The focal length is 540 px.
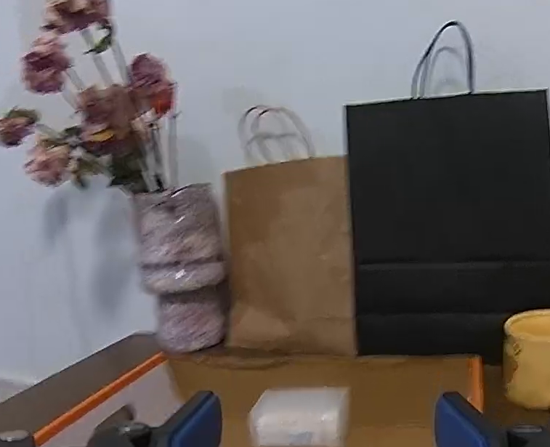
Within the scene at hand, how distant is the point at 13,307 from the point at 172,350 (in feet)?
1.783

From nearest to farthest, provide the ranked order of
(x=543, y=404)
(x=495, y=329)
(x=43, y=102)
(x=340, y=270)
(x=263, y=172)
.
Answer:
(x=543, y=404), (x=495, y=329), (x=340, y=270), (x=263, y=172), (x=43, y=102)

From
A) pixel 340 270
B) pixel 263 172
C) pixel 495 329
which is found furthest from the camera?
pixel 263 172

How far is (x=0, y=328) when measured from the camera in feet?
3.790

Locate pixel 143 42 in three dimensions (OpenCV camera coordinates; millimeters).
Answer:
(-231, -315, 886)

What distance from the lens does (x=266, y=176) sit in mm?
771

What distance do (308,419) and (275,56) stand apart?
543mm

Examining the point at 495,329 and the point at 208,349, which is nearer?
the point at 495,329

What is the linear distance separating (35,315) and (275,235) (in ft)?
2.126

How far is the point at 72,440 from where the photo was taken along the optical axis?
40.7 centimetres

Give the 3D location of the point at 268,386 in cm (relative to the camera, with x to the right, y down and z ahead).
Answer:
(-0.8, 16.2, 52.6)

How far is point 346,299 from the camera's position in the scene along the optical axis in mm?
701

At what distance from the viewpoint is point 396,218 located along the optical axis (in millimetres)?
640

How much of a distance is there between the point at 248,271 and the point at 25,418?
1.242 feet

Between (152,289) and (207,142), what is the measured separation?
0.247m

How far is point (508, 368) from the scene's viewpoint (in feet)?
1.635

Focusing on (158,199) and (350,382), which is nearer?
(350,382)

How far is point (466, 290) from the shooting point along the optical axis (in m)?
0.607

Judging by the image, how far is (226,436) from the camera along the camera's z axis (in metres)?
0.502

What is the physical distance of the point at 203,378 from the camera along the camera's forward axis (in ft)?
1.818

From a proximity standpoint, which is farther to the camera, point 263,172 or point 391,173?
point 263,172

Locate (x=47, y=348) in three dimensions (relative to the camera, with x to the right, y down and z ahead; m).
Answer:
(-0.504, 0.261, 1.092)

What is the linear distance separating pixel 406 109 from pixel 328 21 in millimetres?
218
